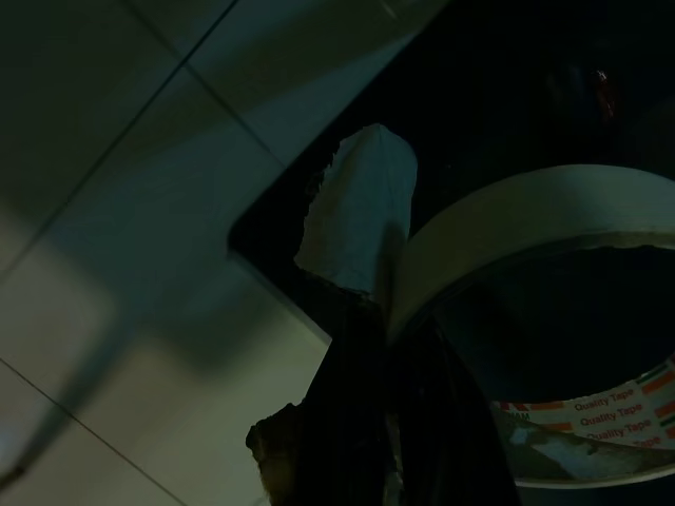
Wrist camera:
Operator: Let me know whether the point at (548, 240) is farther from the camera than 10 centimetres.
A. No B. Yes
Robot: A. No
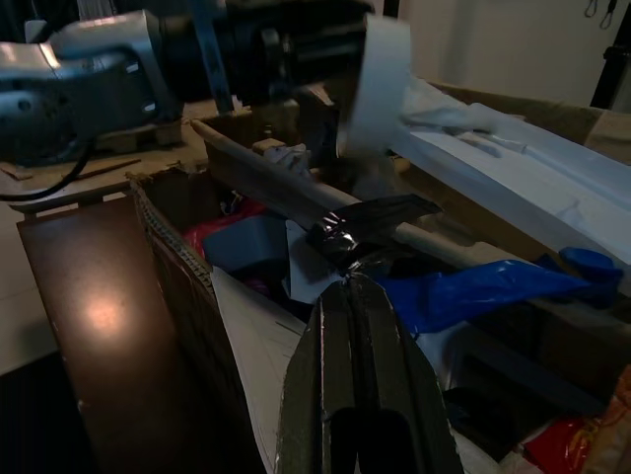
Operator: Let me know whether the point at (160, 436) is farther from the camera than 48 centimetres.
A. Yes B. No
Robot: B. No
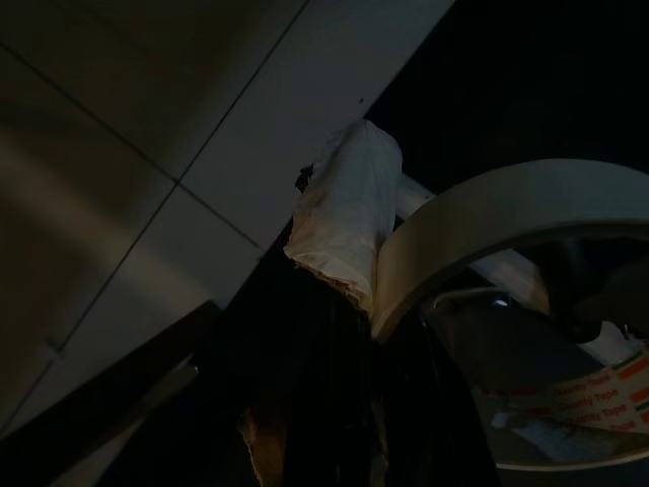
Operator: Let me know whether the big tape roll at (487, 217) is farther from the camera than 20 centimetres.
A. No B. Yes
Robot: A. No
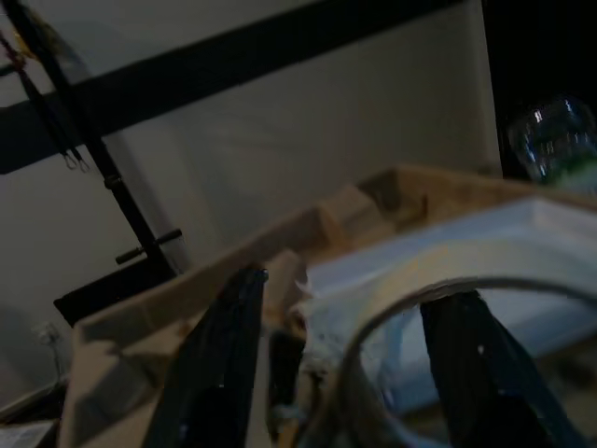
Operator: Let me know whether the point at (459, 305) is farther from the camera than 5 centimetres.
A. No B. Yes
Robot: B. Yes
